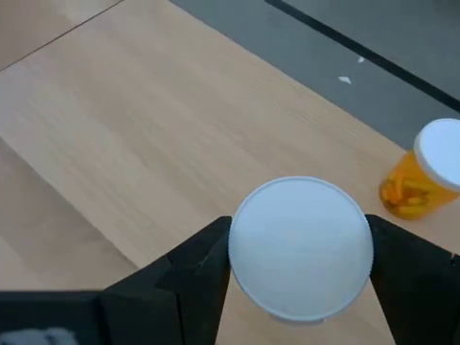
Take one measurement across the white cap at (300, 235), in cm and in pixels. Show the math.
True size ≈ 4.5 cm
Edges: (300, 176), (300, 321)
Apparent size = 321 - 176 = 145 px
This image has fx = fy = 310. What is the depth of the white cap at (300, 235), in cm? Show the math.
Depth = focal length × true size / apparent size = 310 × 4.5 / 145 = 9.6 cm
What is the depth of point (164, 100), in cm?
25.4
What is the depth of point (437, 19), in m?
1.754
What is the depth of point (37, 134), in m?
0.232
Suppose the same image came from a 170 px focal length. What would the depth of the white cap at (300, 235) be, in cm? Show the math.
Depth = focal length × true size / apparent size = 170 × 4.5 / 145 = 5.3 cm
